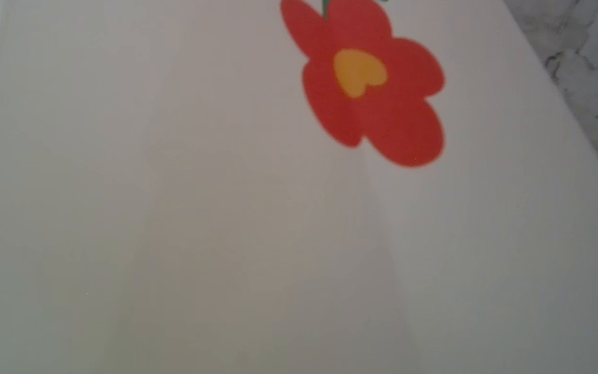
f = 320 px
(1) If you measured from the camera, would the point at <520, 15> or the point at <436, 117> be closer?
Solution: Going with the point at <436, 117>.
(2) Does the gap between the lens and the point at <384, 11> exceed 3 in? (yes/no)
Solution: yes
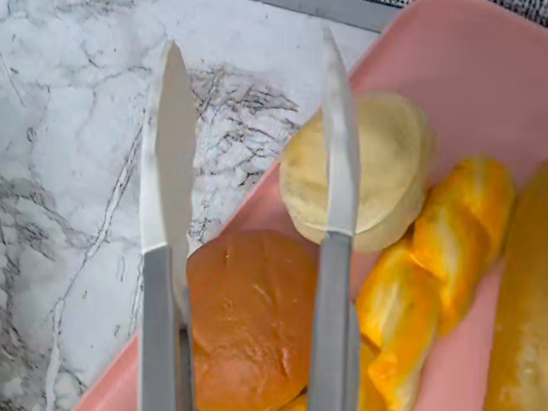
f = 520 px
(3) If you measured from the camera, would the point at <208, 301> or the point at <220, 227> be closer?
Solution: Going with the point at <208, 301>.
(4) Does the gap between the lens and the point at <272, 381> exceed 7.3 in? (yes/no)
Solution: yes
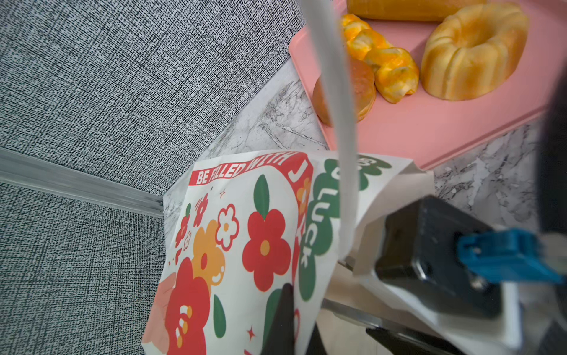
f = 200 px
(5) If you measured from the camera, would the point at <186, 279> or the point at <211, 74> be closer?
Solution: Going with the point at <186, 279>.
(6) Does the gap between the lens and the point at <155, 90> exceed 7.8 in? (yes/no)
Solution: yes
